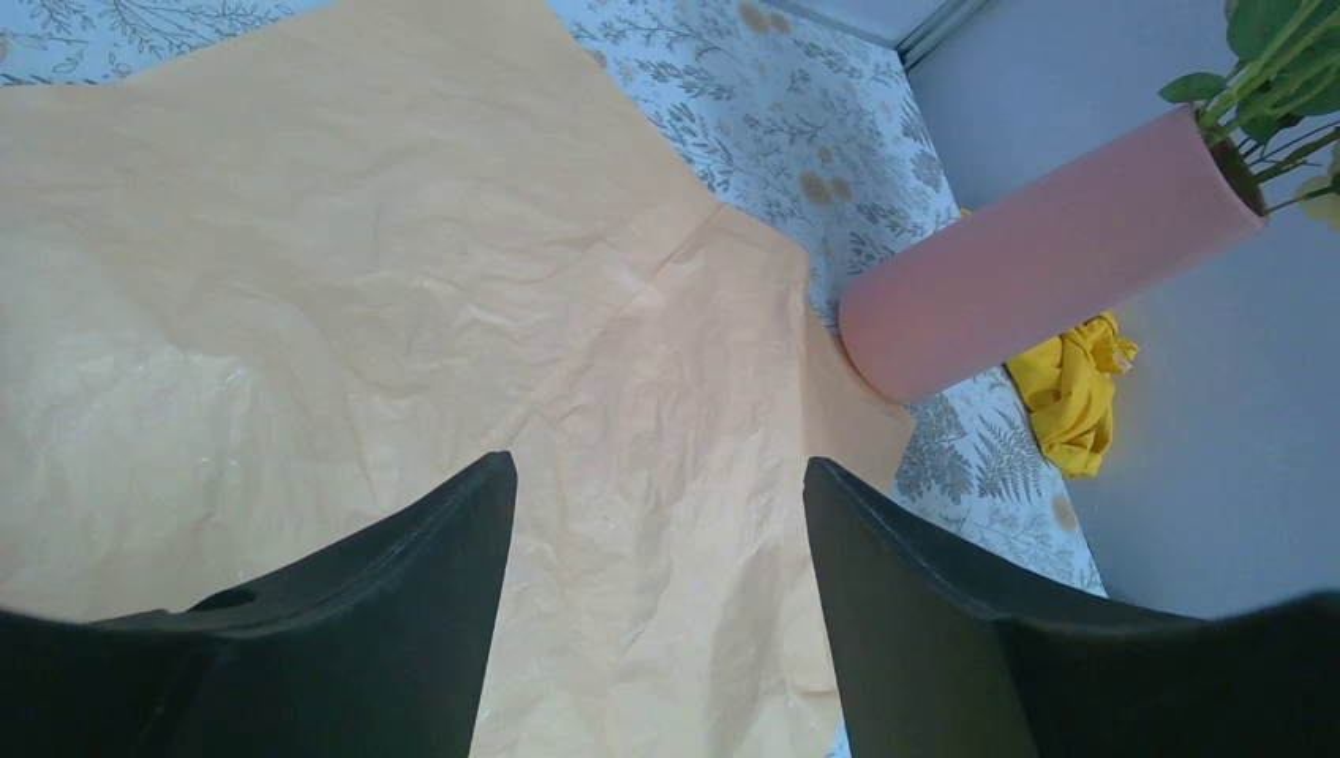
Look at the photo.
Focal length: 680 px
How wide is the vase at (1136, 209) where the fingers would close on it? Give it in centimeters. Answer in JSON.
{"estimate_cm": 10.1}
